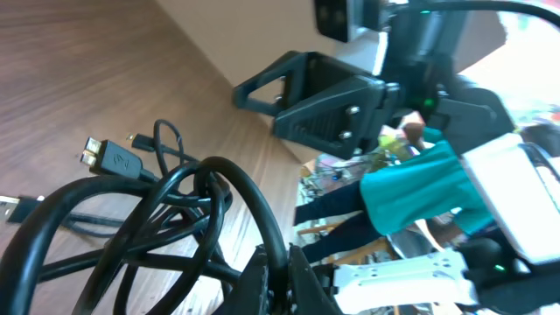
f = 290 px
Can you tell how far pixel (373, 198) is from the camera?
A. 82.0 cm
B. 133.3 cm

B.

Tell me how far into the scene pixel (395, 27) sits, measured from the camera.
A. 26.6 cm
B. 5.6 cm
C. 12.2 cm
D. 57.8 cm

A.

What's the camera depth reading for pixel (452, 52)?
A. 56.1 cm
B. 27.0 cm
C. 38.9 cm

B.

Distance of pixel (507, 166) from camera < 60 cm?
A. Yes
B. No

A.

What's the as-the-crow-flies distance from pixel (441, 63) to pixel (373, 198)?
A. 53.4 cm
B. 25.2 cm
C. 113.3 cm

C.

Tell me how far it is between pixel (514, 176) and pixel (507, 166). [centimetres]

1.5 cm

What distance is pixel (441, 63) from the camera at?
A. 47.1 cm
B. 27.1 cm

B.

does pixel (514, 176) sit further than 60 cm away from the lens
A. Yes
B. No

B.

